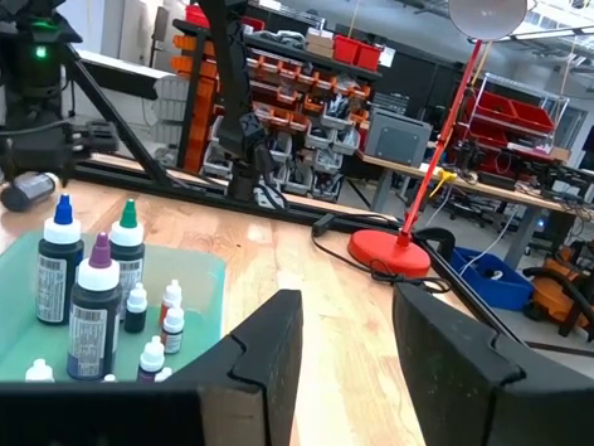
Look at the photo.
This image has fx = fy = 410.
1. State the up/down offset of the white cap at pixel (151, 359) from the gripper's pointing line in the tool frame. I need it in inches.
down: 5.8in
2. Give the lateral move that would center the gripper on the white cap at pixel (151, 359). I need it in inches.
left: 5.2in
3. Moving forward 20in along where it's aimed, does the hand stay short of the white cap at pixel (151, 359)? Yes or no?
no
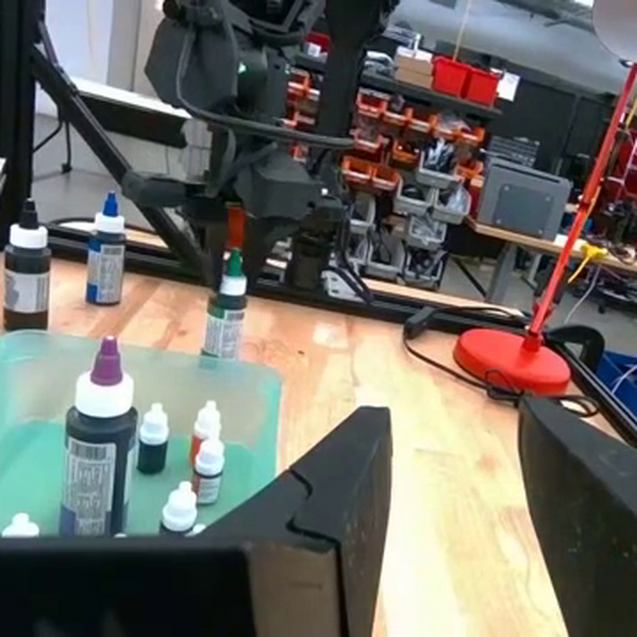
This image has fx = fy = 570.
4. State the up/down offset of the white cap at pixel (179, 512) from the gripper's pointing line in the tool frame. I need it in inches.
down: 6.0in
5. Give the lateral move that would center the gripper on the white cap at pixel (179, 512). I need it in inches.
left: 5.2in
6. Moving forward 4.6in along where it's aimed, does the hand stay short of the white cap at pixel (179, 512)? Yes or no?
yes
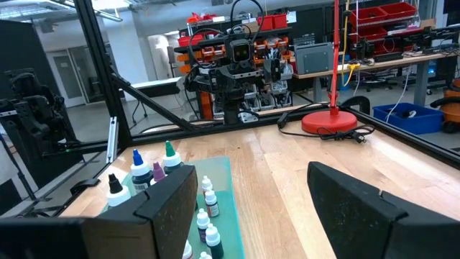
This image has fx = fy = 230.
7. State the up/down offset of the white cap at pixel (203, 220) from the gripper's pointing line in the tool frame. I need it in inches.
down: 6.7in
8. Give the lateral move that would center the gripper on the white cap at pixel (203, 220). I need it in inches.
left: 1.9in
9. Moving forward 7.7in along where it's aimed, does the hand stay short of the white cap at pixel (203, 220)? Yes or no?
no
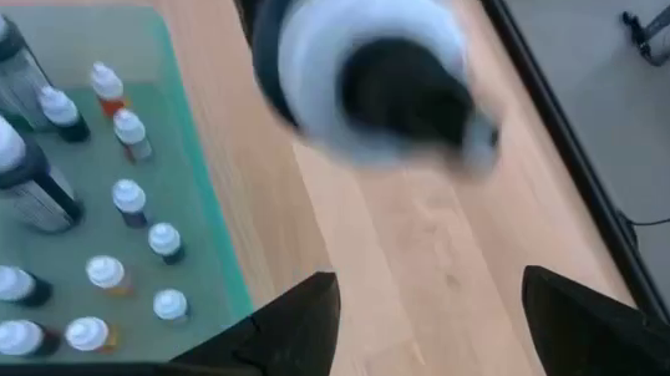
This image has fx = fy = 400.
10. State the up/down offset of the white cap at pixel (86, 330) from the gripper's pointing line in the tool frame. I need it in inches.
down: 3.1in
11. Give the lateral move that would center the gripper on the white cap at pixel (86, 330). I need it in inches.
left: 7.0in
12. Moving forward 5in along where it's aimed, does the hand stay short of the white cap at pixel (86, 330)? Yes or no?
no
